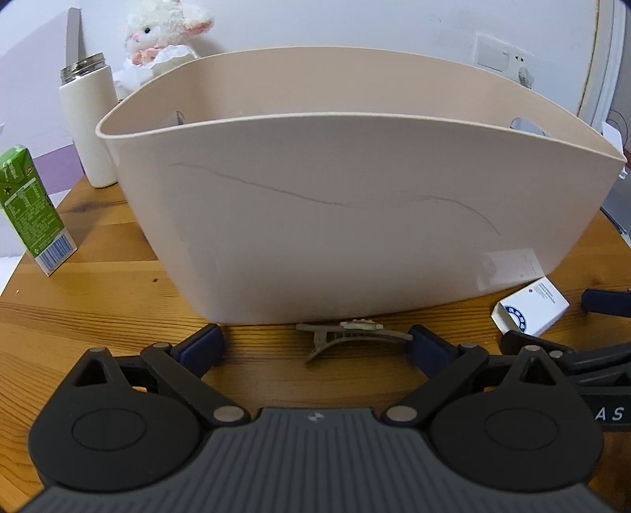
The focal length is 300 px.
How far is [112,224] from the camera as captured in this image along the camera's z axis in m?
0.22

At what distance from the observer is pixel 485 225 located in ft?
0.35

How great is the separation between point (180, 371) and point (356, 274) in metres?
0.08

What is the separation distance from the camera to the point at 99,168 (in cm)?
25.2

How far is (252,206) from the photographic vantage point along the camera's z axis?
87mm

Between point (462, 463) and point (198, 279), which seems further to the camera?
point (198, 279)

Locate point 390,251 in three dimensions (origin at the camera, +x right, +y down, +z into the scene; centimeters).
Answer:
(2.9, -0.1, 11.1)

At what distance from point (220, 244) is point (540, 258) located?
175 millimetres

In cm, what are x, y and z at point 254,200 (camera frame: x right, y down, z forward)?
(-1.9, -1.6, 8.5)

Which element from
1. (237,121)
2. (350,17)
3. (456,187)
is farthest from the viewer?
(350,17)

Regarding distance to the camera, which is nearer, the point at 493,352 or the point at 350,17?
the point at 493,352

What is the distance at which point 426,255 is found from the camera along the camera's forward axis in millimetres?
116

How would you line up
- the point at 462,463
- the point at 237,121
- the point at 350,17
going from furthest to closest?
the point at 350,17 → the point at 237,121 → the point at 462,463

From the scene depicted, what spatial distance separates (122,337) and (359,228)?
0.508 ft

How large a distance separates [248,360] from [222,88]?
21.6 centimetres

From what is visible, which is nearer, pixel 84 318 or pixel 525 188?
pixel 525 188

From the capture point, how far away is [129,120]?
10.4cm

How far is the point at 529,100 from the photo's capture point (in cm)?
18.6

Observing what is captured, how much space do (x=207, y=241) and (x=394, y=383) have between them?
11.1 cm

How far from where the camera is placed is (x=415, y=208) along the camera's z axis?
9.4 centimetres

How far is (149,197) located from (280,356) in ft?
0.34

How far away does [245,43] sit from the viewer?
41.0 centimetres

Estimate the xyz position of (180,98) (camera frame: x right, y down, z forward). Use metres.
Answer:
(-0.097, -0.112, 0.171)
